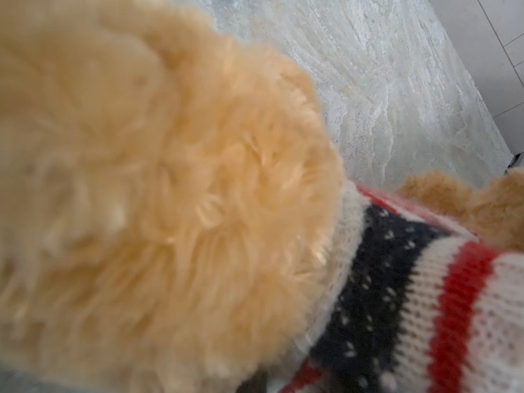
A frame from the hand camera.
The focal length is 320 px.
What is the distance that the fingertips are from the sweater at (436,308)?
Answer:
5cm
